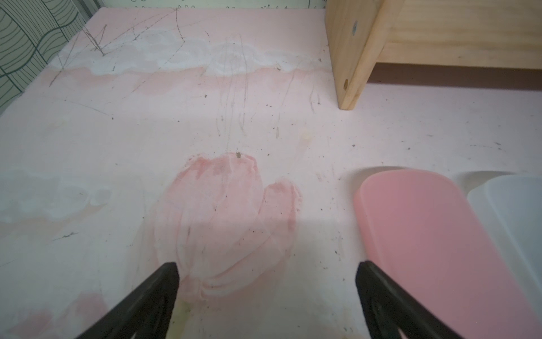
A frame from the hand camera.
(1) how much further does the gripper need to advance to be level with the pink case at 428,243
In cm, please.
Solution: About 3.4 cm.
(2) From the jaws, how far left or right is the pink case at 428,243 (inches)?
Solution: Right by 4.5 in.
